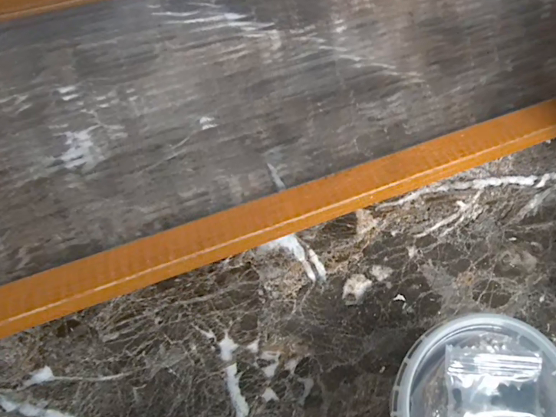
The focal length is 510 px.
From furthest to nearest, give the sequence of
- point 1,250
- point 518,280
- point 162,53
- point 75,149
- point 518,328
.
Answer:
1. point 162,53
2. point 75,149
3. point 1,250
4. point 518,280
5. point 518,328

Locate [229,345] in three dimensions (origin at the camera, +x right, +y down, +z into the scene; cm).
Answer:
(-2.1, 6.1, 25.3)

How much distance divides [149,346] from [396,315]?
0.381 ft

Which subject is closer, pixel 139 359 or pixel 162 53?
pixel 139 359

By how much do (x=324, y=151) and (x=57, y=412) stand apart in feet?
0.564

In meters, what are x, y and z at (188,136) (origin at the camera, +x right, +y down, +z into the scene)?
(-0.044, -0.034, 0.308)

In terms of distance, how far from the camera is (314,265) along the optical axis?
0.266 m

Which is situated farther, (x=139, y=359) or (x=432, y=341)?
(x=139, y=359)

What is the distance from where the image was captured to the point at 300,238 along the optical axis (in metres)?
0.274

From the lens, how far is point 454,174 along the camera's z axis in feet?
0.868

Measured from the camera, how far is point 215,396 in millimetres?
243

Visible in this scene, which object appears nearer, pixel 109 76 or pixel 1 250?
pixel 1 250

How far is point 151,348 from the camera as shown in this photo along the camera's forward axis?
0.845 ft

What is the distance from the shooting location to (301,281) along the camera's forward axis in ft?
0.863

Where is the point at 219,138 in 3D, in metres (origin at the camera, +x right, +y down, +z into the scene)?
(-0.028, -0.034, 0.306)

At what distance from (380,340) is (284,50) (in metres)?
0.175

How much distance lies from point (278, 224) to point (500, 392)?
0.428 feet

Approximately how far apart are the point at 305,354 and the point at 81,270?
10.4 cm

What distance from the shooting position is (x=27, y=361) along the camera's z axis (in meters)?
0.262

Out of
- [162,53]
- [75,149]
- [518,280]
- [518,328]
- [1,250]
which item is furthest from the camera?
[162,53]

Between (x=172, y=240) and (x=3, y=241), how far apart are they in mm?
85

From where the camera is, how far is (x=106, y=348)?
0.260 m

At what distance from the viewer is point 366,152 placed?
292mm
